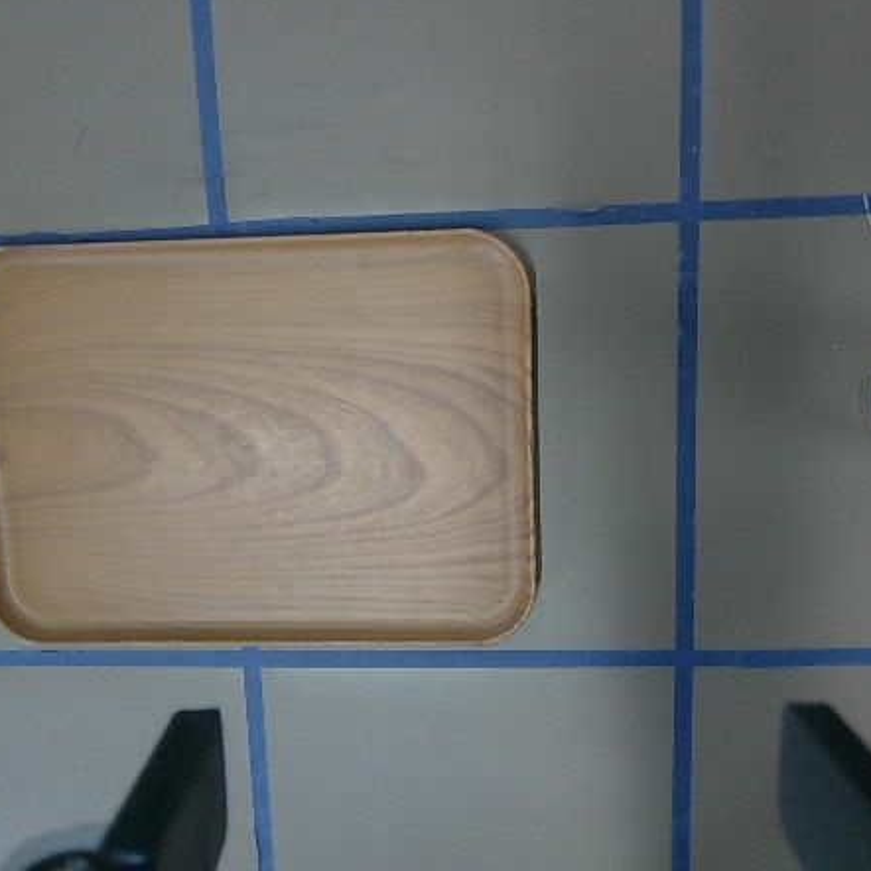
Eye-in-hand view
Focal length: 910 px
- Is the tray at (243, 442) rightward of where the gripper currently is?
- nope
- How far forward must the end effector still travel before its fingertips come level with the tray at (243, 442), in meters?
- Approximately 0.337 m.
